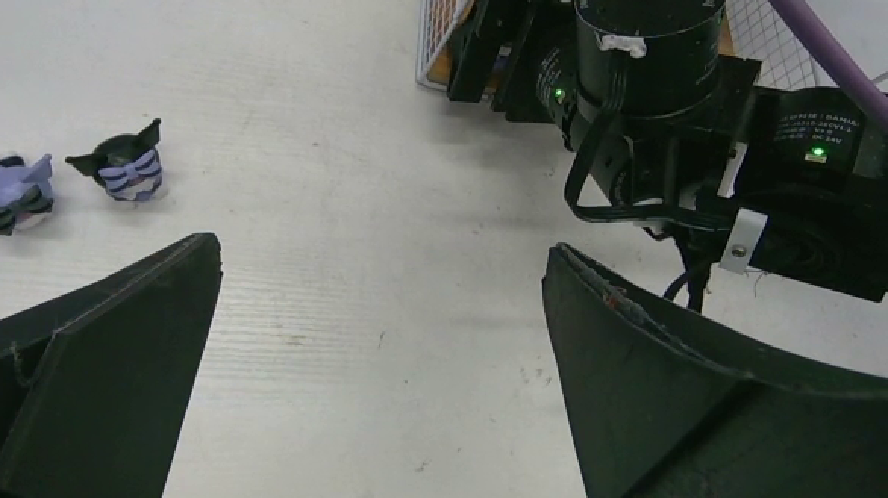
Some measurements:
- What is the forward (approach-axis) distance from the jaw tips to the small dark blue-purple plastic figurine at (14, 196)? Roughly is fine. Use a full sentence.
- Moving straight along its axis, the tool tip reaches the level of the small dark blue-purple plastic figurine at (14, 196) after 105 millimeters.
- Right or left: which way to slide the gripper toward the small dark blue-purple plastic figurine at (14, 196)? Use a full sentence.
- To center on the small dark blue-purple plastic figurine at (14, 196), the arm must translate left.
